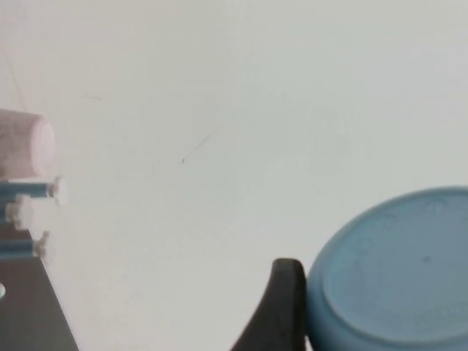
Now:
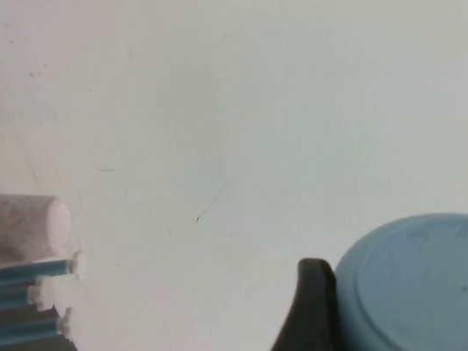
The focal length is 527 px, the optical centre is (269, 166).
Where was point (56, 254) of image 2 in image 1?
[37, 174]
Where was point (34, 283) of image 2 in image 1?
[13, 201]
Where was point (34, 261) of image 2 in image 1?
[14, 179]
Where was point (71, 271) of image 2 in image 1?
[51, 195]
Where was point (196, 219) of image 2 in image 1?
[183, 157]
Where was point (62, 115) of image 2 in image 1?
[54, 32]
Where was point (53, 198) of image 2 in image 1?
[39, 117]
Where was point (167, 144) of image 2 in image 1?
[160, 76]
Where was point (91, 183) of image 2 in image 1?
[78, 108]
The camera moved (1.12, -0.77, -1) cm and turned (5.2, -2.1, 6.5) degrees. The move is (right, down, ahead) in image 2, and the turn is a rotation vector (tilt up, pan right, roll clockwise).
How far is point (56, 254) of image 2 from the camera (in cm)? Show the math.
In image 1: (37, 174)
Lens distortion: small
Without the rotation = (37, 174) rotated by (-5.2, 2.1, -6.5) degrees = (63, 246)
Disparity in y = 246 - 254 = -8 px, too small to triangulate
Depth: about 47.3 cm
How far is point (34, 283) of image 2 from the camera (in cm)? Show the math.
In image 1: (13, 201)
Lens distortion: small
Without the rotation = (13, 201) rotated by (-5.2, 2.1, -6.5) degrees = (42, 276)
Disparity in x = 42 - 34 = 8 px, too small to triangulate
Depth: about 46.7 cm
